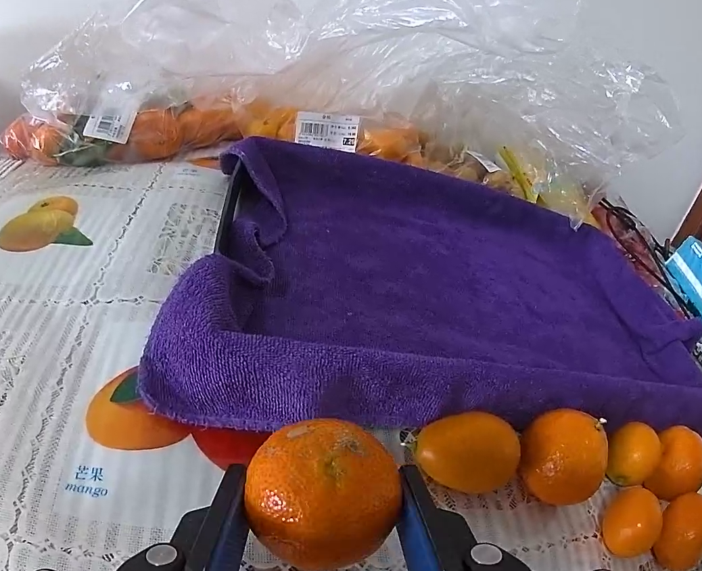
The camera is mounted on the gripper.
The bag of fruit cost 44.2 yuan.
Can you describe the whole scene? A gripper holds a round orange fruit in front of a purple towel draped over a shallow, tray-like shape. Several smaller orange fruits sit to the right, and clear plastic bags with more fruit lie along the back. Everything is on a light cover printed with fruit pictures.
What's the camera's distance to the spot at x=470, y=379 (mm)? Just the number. 151
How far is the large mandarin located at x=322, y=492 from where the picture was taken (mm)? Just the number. 85
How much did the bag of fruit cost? The bag of fruit cost 44.2 yuan.
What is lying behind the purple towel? Clear plastic bags with fruit in them are behind the purple towel.
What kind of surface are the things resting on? A table with a fruit-patterned cloth
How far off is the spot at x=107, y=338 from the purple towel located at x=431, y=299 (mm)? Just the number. 172
